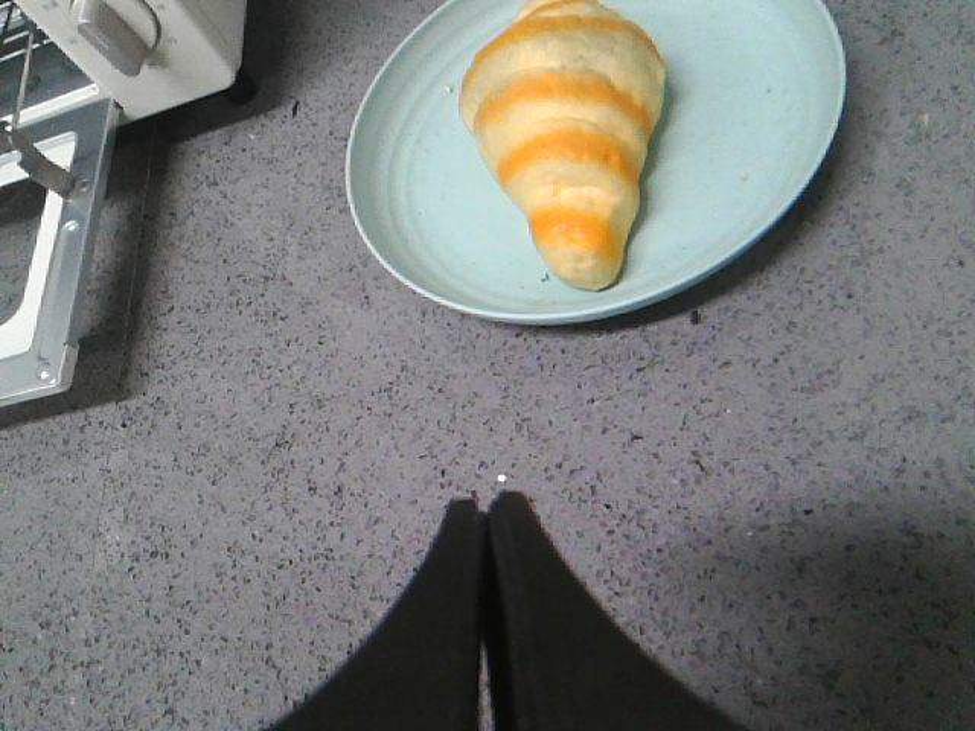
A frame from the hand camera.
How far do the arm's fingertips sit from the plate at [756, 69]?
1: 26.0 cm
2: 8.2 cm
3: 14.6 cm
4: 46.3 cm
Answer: 1: 26.0 cm
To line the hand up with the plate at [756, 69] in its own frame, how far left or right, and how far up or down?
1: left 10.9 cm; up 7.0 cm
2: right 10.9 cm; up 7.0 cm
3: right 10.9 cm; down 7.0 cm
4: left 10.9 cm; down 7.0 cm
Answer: 2: right 10.9 cm; up 7.0 cm
